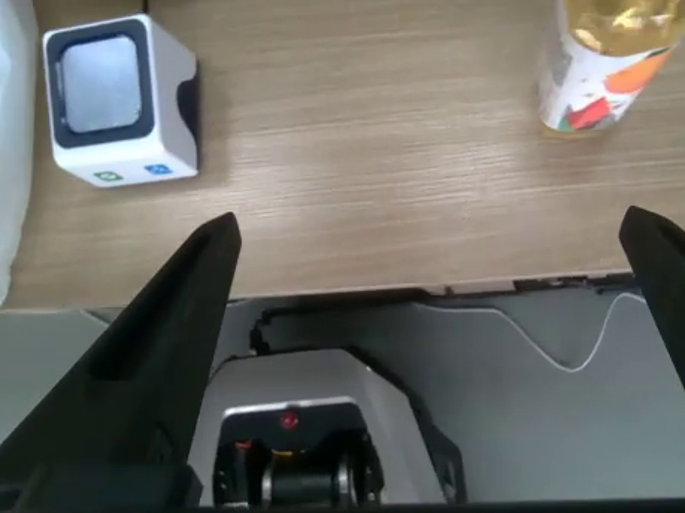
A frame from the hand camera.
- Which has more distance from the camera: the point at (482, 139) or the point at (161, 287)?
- The point at (482, 139).
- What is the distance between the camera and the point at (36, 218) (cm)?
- 43.3 cm.
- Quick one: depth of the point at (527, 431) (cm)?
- 95.8 cm.
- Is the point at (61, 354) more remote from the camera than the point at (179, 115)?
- Yes.
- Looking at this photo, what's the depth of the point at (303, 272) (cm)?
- 36.9 cm.
